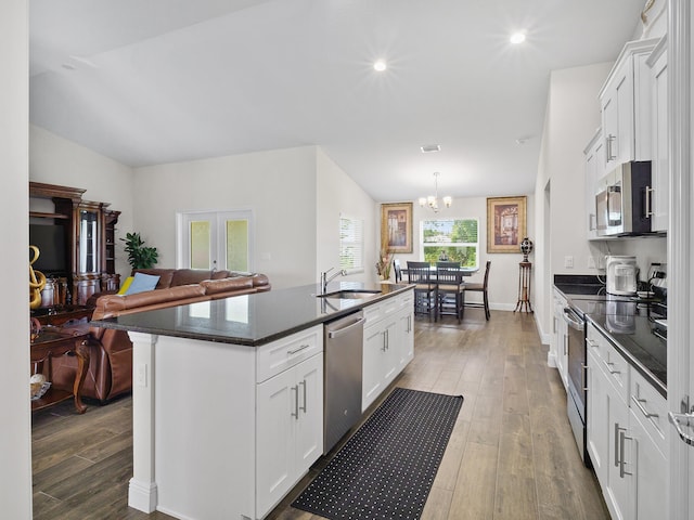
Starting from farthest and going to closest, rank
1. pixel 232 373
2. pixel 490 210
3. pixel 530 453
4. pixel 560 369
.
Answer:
pixel 490 210
pixel 560 369
pixel 530 453
pixel 232 373

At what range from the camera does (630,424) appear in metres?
1.35

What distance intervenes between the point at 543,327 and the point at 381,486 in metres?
3.73

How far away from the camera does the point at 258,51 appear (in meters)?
3.98

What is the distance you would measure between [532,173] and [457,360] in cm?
418

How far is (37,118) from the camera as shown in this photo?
595 cm

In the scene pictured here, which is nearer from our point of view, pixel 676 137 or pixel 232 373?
pixel 676 137

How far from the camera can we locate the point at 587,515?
179cm

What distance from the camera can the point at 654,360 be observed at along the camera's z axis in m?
1.24

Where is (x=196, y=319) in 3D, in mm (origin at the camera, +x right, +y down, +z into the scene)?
(-778, 306, 1986)

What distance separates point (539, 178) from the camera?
6258mm

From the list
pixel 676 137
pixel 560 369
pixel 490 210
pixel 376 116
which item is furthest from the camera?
pixel 490 210

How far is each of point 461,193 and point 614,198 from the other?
575cm

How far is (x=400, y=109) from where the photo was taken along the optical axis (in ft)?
16.0

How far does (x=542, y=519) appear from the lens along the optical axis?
1768 mm

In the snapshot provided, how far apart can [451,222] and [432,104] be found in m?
4.17

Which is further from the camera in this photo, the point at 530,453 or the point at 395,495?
the point at 530,453

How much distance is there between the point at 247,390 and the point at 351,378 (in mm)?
1005

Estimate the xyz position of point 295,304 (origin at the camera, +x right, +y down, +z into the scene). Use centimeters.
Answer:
(-33, 29, 247)

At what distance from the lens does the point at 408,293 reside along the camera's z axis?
3.77 metres

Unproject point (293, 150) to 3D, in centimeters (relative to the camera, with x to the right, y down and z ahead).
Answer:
(-87, -178, 618)

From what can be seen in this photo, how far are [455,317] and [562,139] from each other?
3791mm

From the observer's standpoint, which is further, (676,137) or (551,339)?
(551,339)
